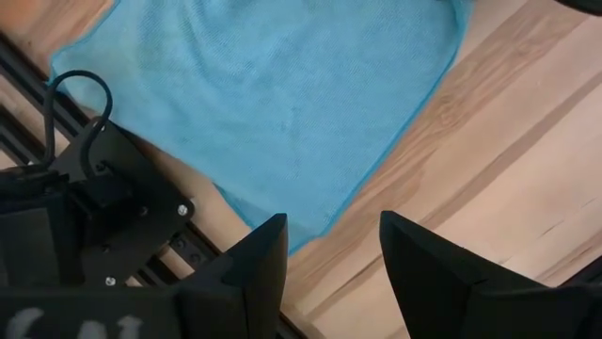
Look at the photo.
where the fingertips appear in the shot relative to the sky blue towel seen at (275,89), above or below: below
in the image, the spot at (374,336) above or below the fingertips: below
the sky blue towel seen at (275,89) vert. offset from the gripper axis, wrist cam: up: 3.1 cm
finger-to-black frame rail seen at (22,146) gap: 33.6 cm
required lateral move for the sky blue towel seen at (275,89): left
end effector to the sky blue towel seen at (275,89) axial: 19.5 cm
